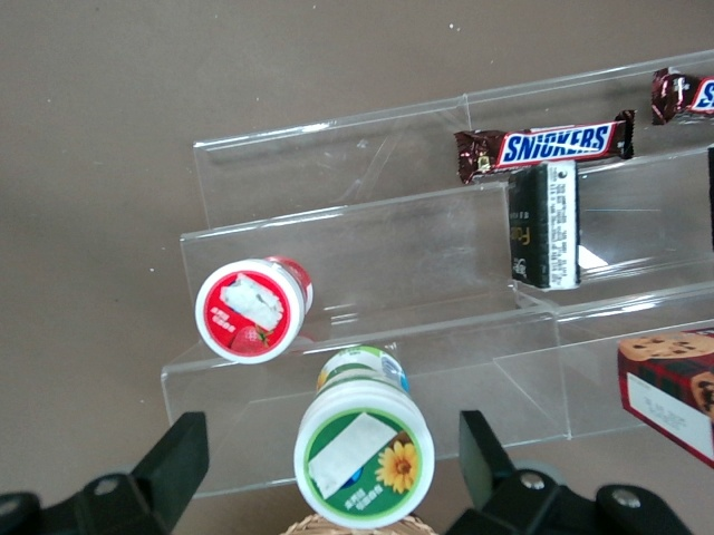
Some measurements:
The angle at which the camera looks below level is 86 degrees.
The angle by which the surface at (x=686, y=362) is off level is 89 degrees.
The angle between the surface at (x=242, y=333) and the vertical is 87 degrees.
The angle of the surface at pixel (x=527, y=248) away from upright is 7 degrees.
